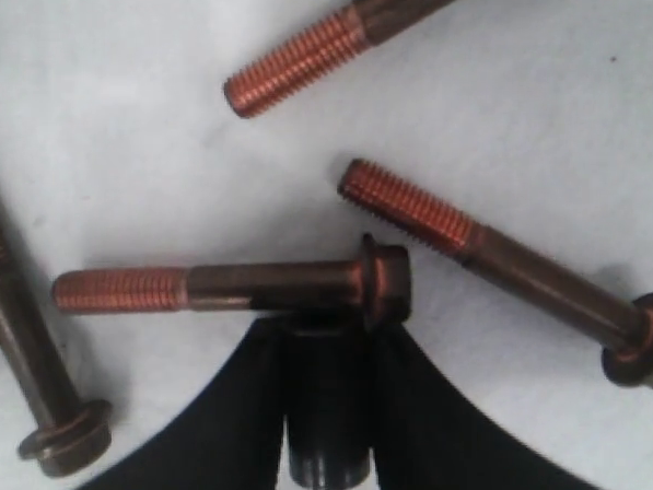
Relative to the camera, the copper bolt at pixel (244, 287) sits at a depth of 4.2 inches.
The distance between the lens and the spot at pixel (524, 45) is 4.0 inches.
The black sleeve at pixel (327, 438) is at a depth of 3.9 inches.
Looking through the camera, the spot at pixel (66, 271) is about 4.6 inches away.
The vector from the copper bolt at pixel (244, 287) to the black sleeve at pixel (327, 438) has a length of 1.3 inches.
The distance between the camera and the spot at pixel (608, 293) comes out to 4.2 inches.
